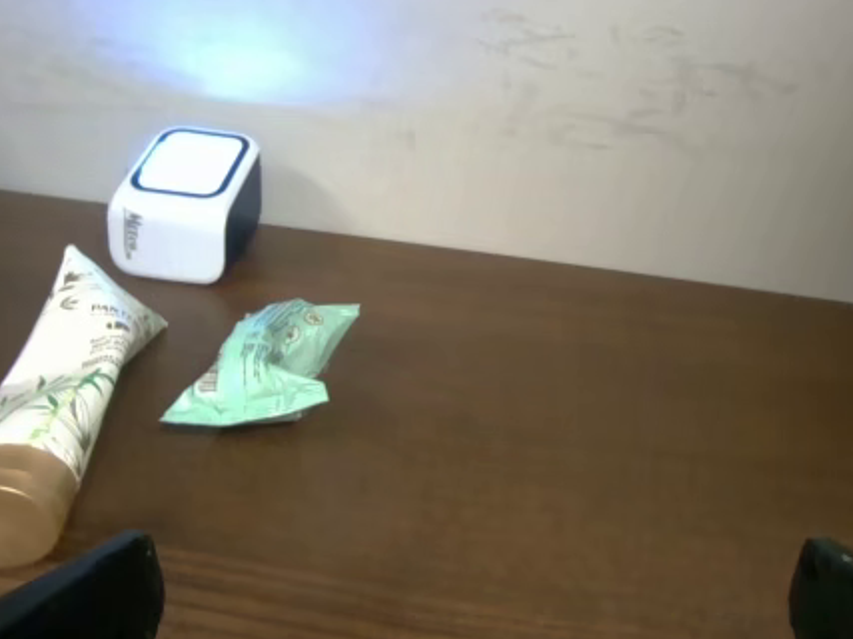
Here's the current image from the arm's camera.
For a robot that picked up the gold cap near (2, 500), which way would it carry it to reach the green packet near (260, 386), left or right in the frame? Right
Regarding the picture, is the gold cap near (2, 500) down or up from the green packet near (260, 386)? Down
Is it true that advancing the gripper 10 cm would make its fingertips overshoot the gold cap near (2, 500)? Nope
